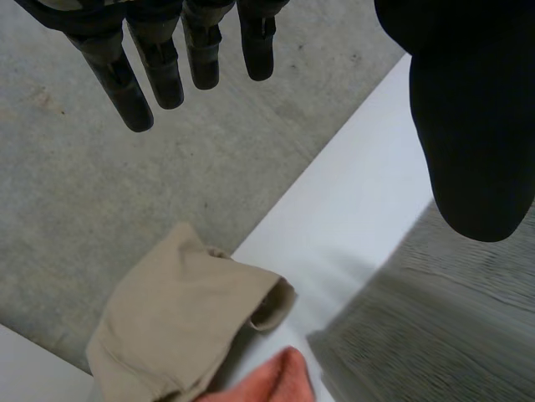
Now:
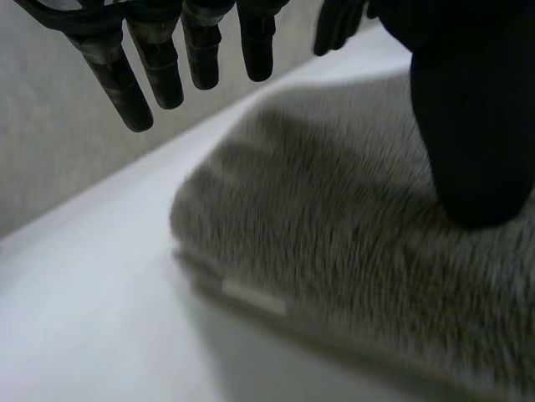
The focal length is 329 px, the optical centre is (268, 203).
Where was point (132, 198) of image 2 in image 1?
[356, 186]
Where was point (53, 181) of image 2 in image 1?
[252, 200]
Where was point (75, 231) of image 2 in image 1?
[316, 228]
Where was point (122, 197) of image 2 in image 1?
[340, 189]
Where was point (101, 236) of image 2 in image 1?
[359, 221]
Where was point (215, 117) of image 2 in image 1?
[370, 100]
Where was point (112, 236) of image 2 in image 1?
[375, 216]
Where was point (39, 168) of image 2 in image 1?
[239, 192]
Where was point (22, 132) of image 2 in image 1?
[221, 165]
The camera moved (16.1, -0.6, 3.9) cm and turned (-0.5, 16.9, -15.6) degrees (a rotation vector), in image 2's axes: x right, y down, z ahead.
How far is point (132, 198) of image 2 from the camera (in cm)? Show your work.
Match in image 1: (356, 186)
Lens distortion: small
Without the rotation = (356, 186) rotated by (0.5, -16.9, 15.6) degrees = (260, 194)
Disparity in x = 260 - 132 = 128 px
Pixels from centre = 260 - 268 = -8 px
Depth = (focal length × move right - pixels from centre × move ahead) / disparity = (329 × 16.1 - (-8) × 3.9) / 128 = (5296.9 - (-31.2)) / 128 = 5328.1 / 128 = 41.6 cm
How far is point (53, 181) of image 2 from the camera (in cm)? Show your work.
Match in image 1: (252, 200)
Lens distortion: small
Without the rotation = (252, 200) rotated by (0.5, -16.9, 15.6) degrees = (154, 179)
Disparity in x = 154 - 53 = 101 px
Pixels from centre = 154 - 268 = -114 px
Depth = (focal length × move right - pixels from centre × move ahead) / disparity = (329 × 16.1 - (-114) × 3.9) / 101 = (5296.9 - (-444.6)) / 101 = 5741.5 / 101 = 56.8 cm
